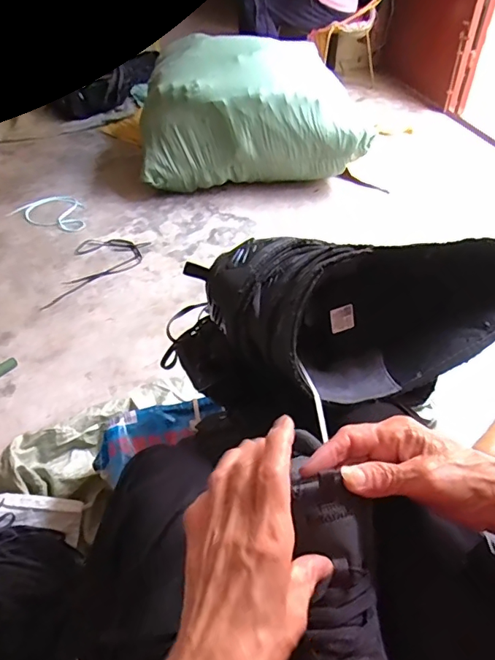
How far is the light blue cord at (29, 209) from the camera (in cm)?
158.0
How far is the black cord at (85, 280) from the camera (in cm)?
134.9
